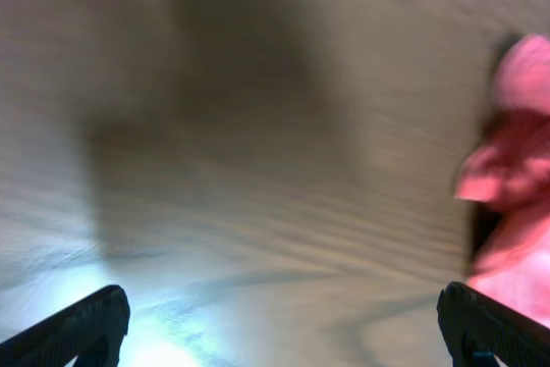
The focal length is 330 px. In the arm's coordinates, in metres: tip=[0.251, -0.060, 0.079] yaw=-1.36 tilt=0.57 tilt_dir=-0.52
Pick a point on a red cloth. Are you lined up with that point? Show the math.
Red cloth: pixel (534, 173)
Where the gripper would land: (217, 239)
Offset right in the picture ≈ 0.203 m
Offset up in the picture ≈ 0.035 m
Picture right, in the arm's axes = (cos(yaw), sin(yaw)) = (cos(-1.36), sin(-1.36)) = (0.209, -0.978)
Picture up, in the arm's axes = (-sin(yaw), cos(yaw)) = (0.978, 0.209)
Move = offset right × picture right + offset up × picture up = 0.203 × (0.209, -0.978) + 0.035 × (0.978, 0.209) = (0.077, -0.191) m
Goal = tip + move = (0.251, -0.060) + (0.077, -0.191) = (0.328, -0.251) m
Distance to move = √(0.077² + (-0.191)²) = 0.206 m
Lined up (within 0.02 m)? 0.206 ≥ 0.02, so no
